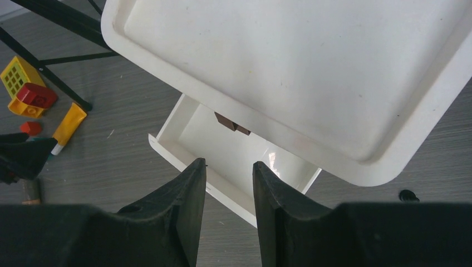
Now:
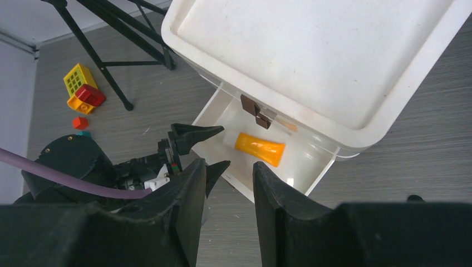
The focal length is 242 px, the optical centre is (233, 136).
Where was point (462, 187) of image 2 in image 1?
[453, 178]
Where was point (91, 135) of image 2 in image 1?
[48, 140]
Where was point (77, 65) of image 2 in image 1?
[15, 58]
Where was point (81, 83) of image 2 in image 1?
[23, 82]
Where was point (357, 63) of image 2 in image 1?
[362, 72]
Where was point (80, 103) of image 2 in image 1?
[26, 107]
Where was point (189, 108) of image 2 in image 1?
[157, 106]
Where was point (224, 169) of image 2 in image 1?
hidden
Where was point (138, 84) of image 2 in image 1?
[94, 79]
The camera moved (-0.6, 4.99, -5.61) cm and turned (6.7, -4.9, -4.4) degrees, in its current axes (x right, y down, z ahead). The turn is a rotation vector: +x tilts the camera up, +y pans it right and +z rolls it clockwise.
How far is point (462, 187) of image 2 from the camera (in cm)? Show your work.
Same point in image 1: (453, 178)
Lens distortion: small
With the camera's turn undone = (453, 178) rotated by (-6.7, 4.9, 4.4) degrees = (497, 233)
Shift in y = 233 - 187 = 46 px
Pixels from centre = 233 - 136 = 97 px
Depth = (focal length * move down - pixels from centre * move ahead) / shift = (242 * 4.99 - 97 * (-5.61)) / 46 = (1207.58 - (-544.17)) / 46 = 1751.75 / 46 = 38.1 cm
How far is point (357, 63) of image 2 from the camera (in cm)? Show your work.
Same point in image 1: (362, 72)
Lens distortion: small
With the camera's turn undone = (362, 72) rotated by (-6.7, 4.9, 4.4) degrees = (390, 110)
Shift in y = 110 - 63 = 47 px
Pixels from centre = 110 - 136 = -26 px
Depth = (focal length * move down - pixels from centre * move ahead) / shift = (242 * 4.99 - (-26) * (-5.61)) / 47 = (1207.58 - 145.86) / 47 = 1061.72 / 47 = 22.6 cm
